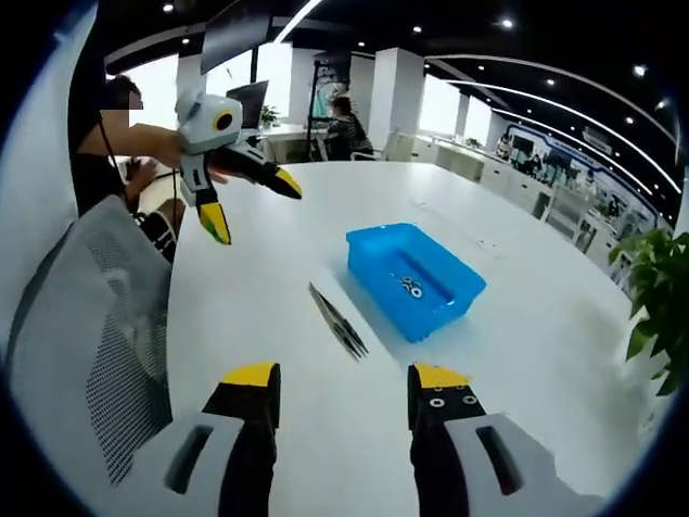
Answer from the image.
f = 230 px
Estimate the distance from the camera to the tweezers at x=336, y=319. 25.7 centimetres
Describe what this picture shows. A gripper with yellow-tipped fingers faces a white table in an office, where a pair of tweezers and a blue container sit, while a person at the left holds another similar gripper.
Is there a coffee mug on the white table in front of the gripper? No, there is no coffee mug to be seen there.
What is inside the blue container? A few small metal rings
